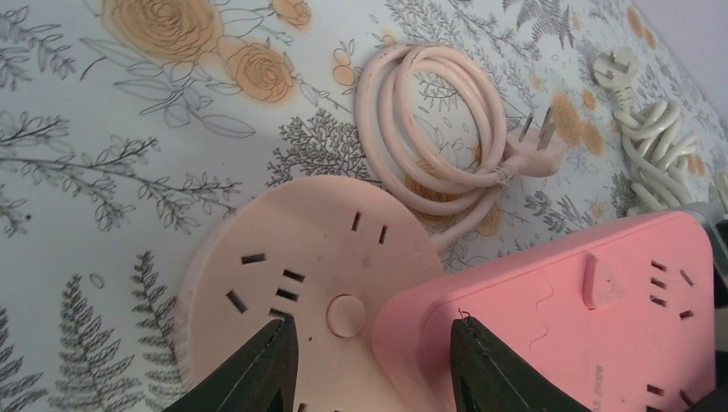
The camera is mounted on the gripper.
Work out how far point <525, 63> is from the camera's viewpoint. ~28.5 centimeters
Work out how far point <275, 326> is from the camera's viewpoint. ~8.6 centimeters
Work out how far point <331, 117> is from the camera's viewpoint. ~17.7 centimeters
